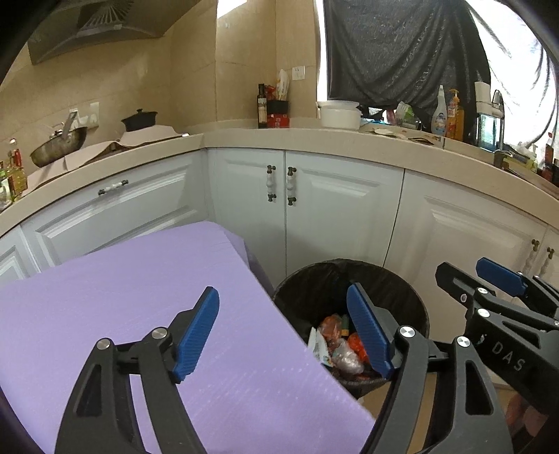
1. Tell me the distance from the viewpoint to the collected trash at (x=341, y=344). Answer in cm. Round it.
37 cm
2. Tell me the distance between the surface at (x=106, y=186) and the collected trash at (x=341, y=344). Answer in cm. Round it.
80 cm
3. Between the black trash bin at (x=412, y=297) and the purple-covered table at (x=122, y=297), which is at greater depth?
the black trash bin
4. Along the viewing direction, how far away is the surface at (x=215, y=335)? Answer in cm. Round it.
20 cm
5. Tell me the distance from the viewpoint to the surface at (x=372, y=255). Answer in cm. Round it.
56 cm
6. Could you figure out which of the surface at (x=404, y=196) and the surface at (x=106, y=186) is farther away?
the surface at (x=106, y=186)
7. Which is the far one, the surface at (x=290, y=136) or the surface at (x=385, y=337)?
the surface at (x=290, y=136)
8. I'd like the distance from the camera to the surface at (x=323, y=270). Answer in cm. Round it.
43 cm
